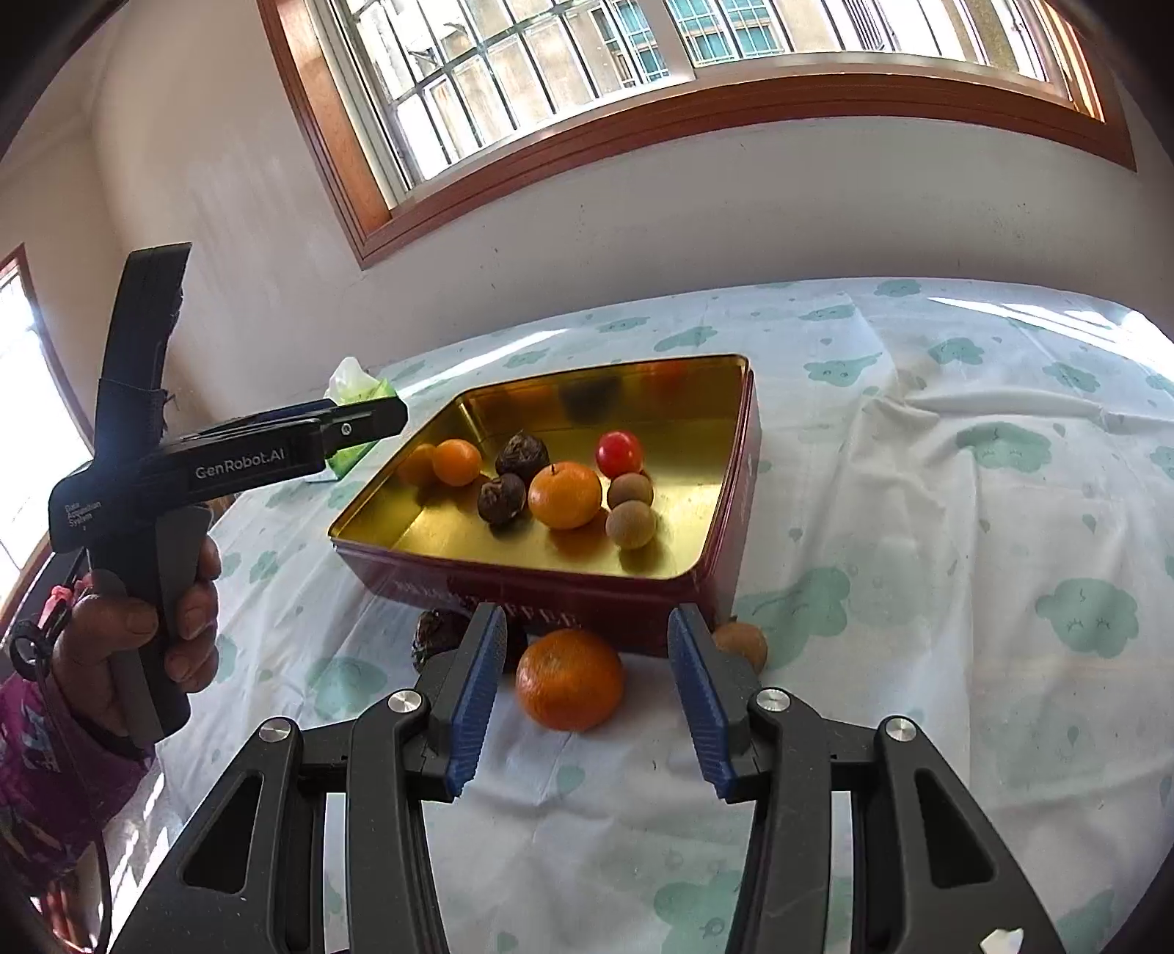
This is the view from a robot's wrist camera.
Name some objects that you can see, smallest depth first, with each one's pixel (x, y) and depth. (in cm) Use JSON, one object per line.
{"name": "brown longan fruit", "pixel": [748, 641], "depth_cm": 14.9}
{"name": "orange tangerine", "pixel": [571, 680], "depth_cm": 15.1}
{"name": "dark dried mushroom", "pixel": [437, 631], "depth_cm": 19.8}
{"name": "brown longan fruit", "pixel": [632, 525], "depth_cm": 22.0}
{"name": "brown longan fruit", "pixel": [626, 487], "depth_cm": 23.8}
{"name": "orange tangerine", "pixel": [563, 495], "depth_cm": 24.2}
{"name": "red cherry tomato", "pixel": [618, 453], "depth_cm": 26.3}
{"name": "dark dried mushroom", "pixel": [500, 500], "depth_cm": 27.6}
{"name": "red metal tin box", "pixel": [695, 420], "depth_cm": 29.8}
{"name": "dark dried mushroom", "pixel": [524, 455], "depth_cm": 30.3}
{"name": "orange tangerine", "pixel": [457, 463], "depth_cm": 32.2}

